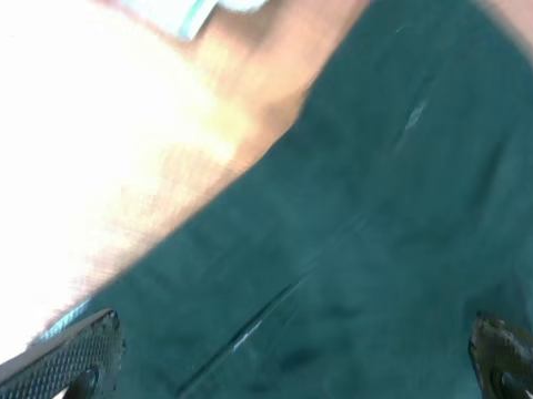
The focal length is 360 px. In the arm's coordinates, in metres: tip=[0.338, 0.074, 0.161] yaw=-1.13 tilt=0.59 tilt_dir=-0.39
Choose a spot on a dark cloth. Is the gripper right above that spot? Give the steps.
Dark cloth: at (389, 222)
Going straight down, the gripper lands at: (186, 232)
Error right in the picture ≈ 0.183 m
Error up in the picture ≈ -0.002 m
Picture right, in the arm's axes = (cos(yaw), sin(yaw)) = (cos(-1.13), sin(-1.13)) = (0.427, -0.904)
Picture up, in the arm's axes = (-sin(yaw), cos(yaw)) = (0.904, 0.427)
Move = error right × picture right + error up × picture up = 0.183 × (0.427, -0.904) + (-0.002) × (0.904, 0.427) = (0.076, -0.166) m
New position = tip + move = (0.338, 0.074) + (0.076, -0.166) = (0.414, -0.092) m
Length of the move = √(0.076² + (-0.166)²) = 0.183 m
Lined up (within 0.02 m)? 0.183 ≥ 0.02, so no
